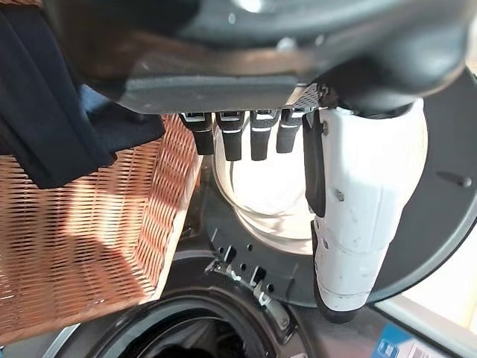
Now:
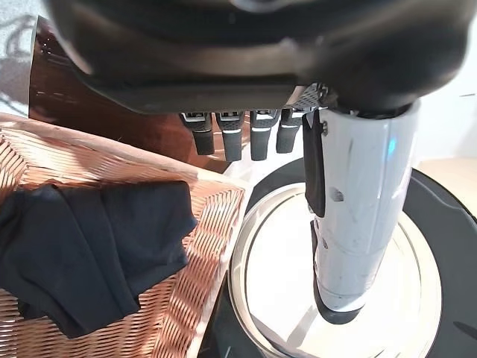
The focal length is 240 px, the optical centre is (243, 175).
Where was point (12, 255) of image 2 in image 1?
out of view
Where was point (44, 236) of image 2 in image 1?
out of view
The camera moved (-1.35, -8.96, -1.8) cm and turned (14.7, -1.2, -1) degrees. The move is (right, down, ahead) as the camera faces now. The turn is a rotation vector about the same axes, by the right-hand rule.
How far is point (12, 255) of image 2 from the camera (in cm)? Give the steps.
Match in image 1: out of view, so can't triangulate
Depth ≈ 18.0 cm
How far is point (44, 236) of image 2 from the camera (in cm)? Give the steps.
Match in image 1: out of view, so can't triangulate
Depth ≈ 18.8 cm
